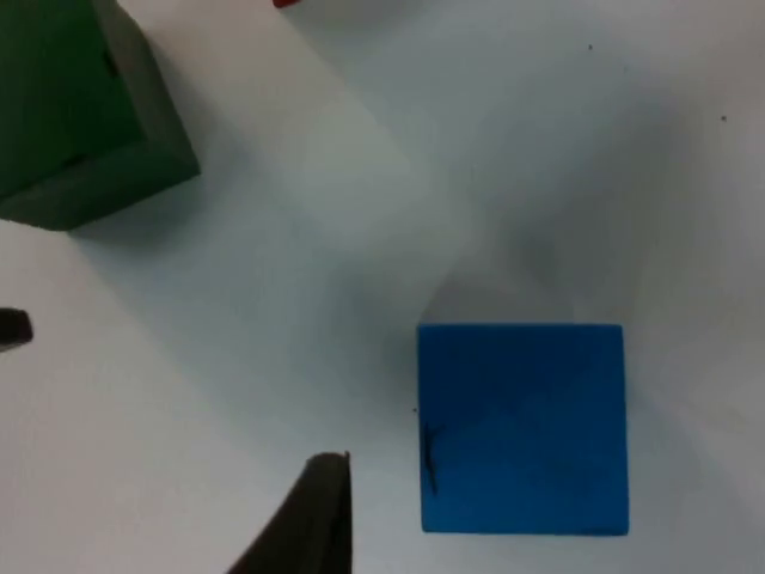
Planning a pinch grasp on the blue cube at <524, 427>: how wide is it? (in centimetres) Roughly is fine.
5 cm
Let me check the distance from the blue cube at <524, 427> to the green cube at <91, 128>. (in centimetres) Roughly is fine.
13 cm
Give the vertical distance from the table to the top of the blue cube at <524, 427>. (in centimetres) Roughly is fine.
5 cm
